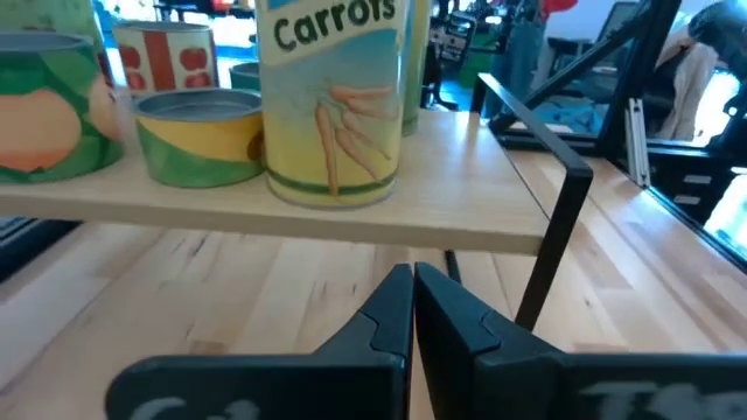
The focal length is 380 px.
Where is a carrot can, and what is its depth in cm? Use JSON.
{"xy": [333, 63], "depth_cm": 13.6}
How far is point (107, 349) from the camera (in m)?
0.26
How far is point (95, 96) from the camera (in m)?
0.18
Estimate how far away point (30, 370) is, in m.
0.24
